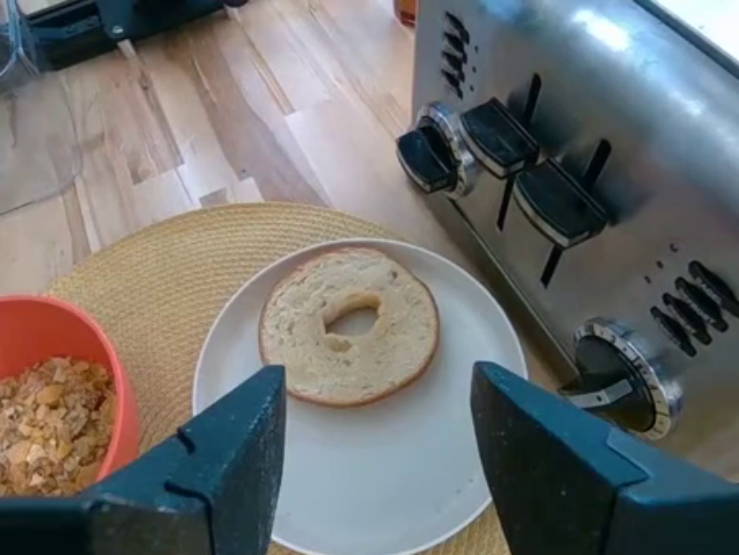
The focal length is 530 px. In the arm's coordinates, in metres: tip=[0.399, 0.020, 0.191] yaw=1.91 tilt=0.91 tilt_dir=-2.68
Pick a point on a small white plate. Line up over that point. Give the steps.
Small white plate: pixel (383, 488)
Spot straight below the gripper: (409, 522)
Gap right in the picture ≈ -0.013 m
Gap up in the picture ≈ 0.017 m
Picture right, in the arm's axes = (cos(yaw), sin(yaw)) = (cos(1.91), sin(1.91)) = (-0.333, 0.943)
Picture up, in the arm's axes = (-sin(yaw), cos(yaw)) = (-0.943, -0.333)
Move = gap right × picture right + gap up × picture up = -0.013 × (-0.333, 0.943) + 0.017 × (-0.943, -0.333) = (-0.012, -0.018) m
Target = tip + move = (0.399, 0.020) + (-0.012, -0.018) = (0.387, 0.002) m
Distance to move = √((-0.012)² + (-0.018)²) = 0.022 m
Lined up before moving (within 0.02 m)? 0.022 ≥ 0.02, so no
